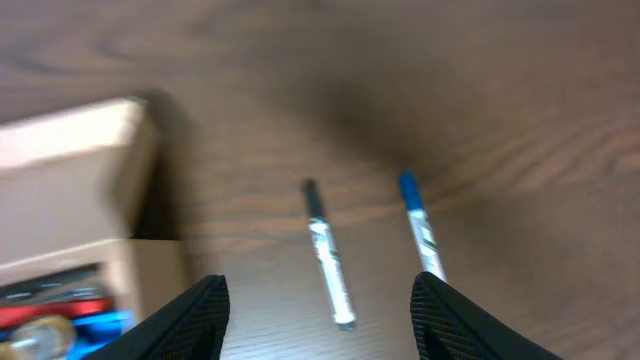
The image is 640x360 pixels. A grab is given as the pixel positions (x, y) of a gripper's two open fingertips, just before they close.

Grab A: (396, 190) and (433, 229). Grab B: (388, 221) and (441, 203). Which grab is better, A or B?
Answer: B

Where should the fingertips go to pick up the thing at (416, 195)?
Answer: [[393, 209], [432, 199]]

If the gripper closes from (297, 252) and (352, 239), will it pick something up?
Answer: Yes

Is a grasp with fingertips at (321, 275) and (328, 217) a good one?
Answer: No

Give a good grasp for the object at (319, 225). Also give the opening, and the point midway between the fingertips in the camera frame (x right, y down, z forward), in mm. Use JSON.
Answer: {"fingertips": [[313, 273], [350, 262]], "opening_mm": 37, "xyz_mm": [14, 86, 314]}

